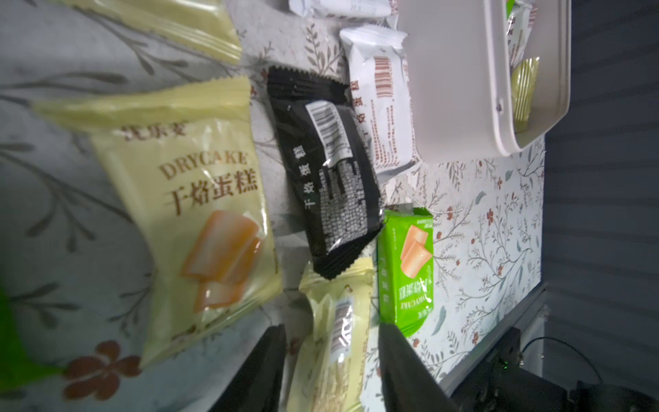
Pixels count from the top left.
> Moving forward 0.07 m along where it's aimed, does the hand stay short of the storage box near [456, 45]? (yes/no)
Yes
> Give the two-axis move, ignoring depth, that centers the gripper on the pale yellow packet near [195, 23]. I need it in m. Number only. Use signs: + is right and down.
-0.042, -0.103
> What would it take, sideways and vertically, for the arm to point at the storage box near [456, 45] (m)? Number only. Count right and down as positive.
+0.073, -0.105
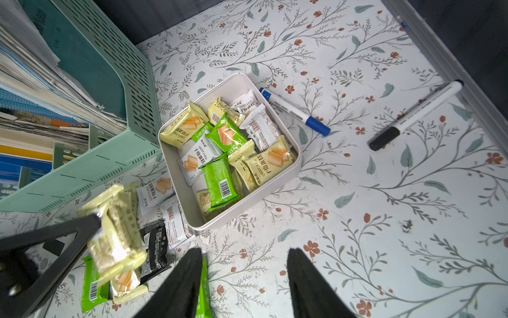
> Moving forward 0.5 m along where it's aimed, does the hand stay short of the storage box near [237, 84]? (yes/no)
No
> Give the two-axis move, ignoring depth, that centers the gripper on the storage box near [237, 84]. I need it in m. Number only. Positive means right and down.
-0.020, -0.051
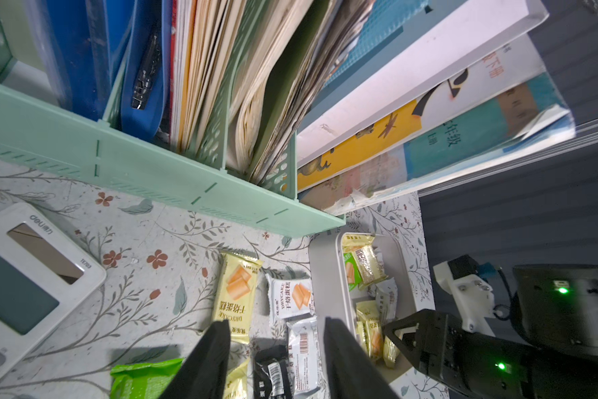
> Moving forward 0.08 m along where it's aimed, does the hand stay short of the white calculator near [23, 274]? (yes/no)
No
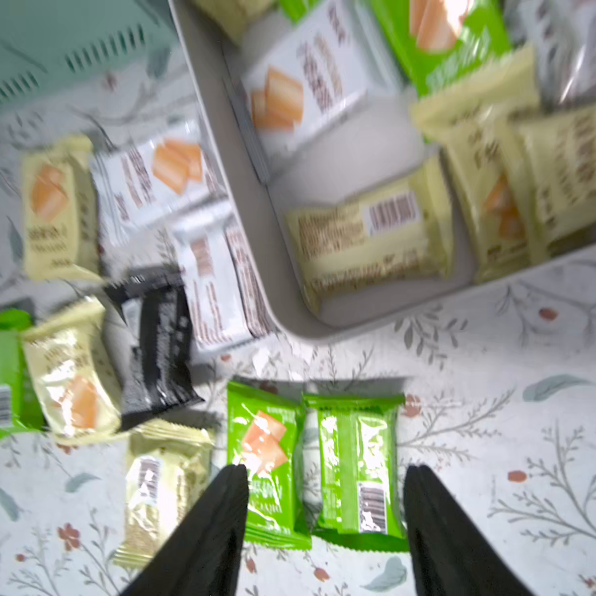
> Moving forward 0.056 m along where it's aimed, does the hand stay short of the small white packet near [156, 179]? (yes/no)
Yes
